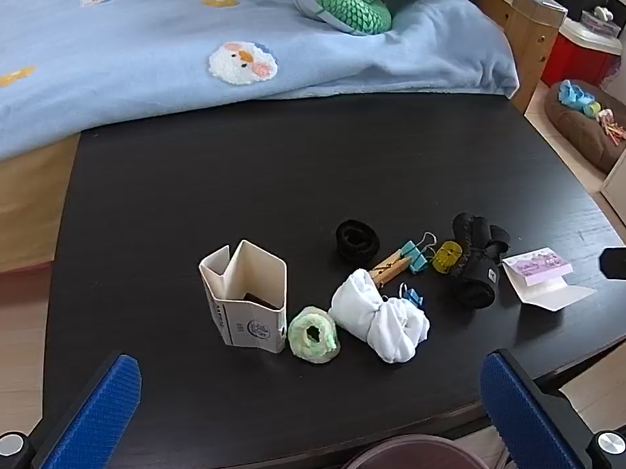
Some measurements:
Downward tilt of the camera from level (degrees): 51
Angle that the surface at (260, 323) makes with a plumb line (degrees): 1
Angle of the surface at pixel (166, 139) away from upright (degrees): 90
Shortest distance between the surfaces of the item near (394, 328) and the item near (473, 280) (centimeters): 4.6
